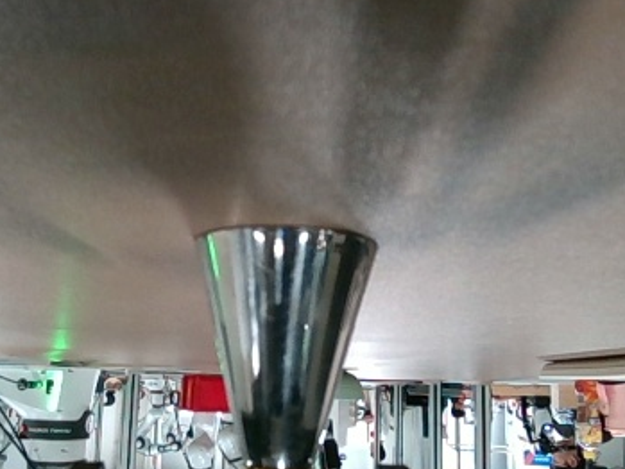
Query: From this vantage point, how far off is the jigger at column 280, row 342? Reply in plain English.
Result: Estimated at 14.0 cm.
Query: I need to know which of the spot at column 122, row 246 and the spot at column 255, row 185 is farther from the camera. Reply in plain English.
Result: That would be the spot at column 122, row 246.
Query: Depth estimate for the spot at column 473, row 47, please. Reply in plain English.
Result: 6.6 cm from the camera.
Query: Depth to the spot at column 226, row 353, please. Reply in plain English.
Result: About 14.7 cm from the camera.
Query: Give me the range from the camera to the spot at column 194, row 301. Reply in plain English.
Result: Somewhere near 26.0 cm.
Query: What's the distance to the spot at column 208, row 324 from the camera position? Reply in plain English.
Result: Its depth is about 37.0 cm.
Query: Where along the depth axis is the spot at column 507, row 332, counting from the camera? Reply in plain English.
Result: It's roughly 35.5 cm from the lens.
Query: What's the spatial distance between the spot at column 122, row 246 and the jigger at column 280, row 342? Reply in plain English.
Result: Roughly 4.7 cm.
